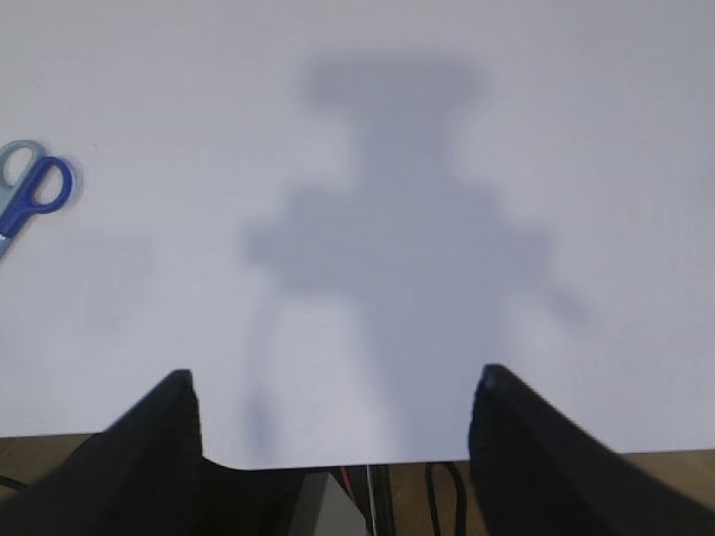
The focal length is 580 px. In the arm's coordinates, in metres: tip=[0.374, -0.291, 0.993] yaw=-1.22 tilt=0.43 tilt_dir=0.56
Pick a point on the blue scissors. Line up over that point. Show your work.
Blue scissors: at (17, 203)
Going straight down, the gripper lands at: (360, 305)
Gap right in the image ~ -0.201 m
Gap up in the image ~ 0.060 m
Image right, in the arm's axes = (cos(yaw), sin(yaw)) = (cos(-1.22), sin(-1.22)) = (0.344, -0.939)
Image up, in the arm's axes = (-sin(yaw), cos(yaw)) = (0.939, 0.344)
Move = gap right * image right + gap up * image up = -0.201 * (0.344, -0.939) + 0.060 * (0.939, 0.344) = (-0.013, 0.209) m
Goal = tip + move = (0.374, -0.291) + (-0.013, 0.209) = (0.361, -0.082) m
Length of the move = sqrt((-0.013)**2 + 0.209**2) = 0.209 m
Lined up before moving (within 0.02 m)? 0.209 >= 0.02, so no
